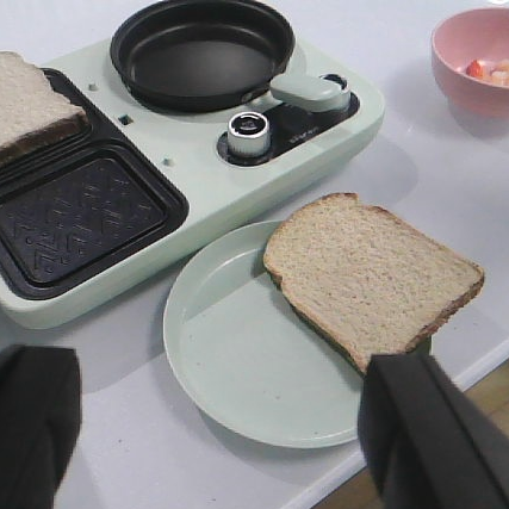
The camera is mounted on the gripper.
Test: the slice near 374,285 width greater than 20 cm? (Y/N)
N.
Is the slice near 374,285 nearer the camera than the round black pan near 194,56, or is it the reverse? Tell me briefly.
I'd say the slice.
would the silver knob near 247,125 be more than 2 cm across
(Y/N)
Y.
Guess how far the plate near 247,360 is from the lens. Report lengths in cm. A rough figure will do. Tell me briefly.
It's 41 cm away.
How much distance separates the camera from the pink bowl near 494,35? Report lengths in cm. A rough figure will do. Tell me briefly.
Depth: 58 cm.
